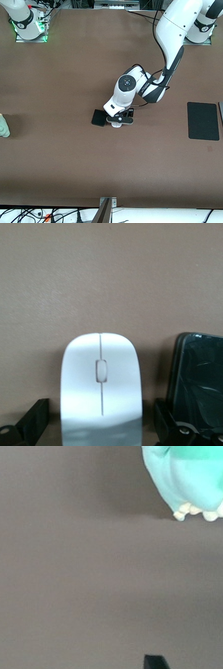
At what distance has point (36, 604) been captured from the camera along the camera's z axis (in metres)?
0.583

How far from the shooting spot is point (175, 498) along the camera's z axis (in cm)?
50.7

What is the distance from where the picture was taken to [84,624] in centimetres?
59.8

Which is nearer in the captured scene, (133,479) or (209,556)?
(133,479)

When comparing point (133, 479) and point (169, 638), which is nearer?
point (133, 479)

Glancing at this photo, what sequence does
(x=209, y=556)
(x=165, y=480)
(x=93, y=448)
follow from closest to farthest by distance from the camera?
(x=165, y=480) < (x=93, y=448) < (x=209, y=556)

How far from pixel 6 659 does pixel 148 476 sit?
348 millimetres

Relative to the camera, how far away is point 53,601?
1.917 feet

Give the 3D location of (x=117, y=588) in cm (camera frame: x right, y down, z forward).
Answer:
(0.7, 4.5, 58.9)

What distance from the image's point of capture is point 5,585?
0.571 meters

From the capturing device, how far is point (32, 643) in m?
0.598

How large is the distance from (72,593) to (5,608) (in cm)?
10.3

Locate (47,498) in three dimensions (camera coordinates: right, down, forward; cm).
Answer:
(-9.0, -8.4, 54.5)

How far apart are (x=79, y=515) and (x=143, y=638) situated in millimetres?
212

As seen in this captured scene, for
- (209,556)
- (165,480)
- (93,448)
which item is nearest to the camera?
(165,480)

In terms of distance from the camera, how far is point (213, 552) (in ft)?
1.938

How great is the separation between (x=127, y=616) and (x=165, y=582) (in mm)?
75

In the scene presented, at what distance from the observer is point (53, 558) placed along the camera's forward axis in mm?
568

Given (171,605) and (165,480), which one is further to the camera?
(171,605)

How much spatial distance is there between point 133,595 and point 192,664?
143 mm

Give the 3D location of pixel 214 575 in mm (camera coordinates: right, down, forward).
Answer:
(148, 25, 599)

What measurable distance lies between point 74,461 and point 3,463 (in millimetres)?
100

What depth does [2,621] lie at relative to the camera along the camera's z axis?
0.584m
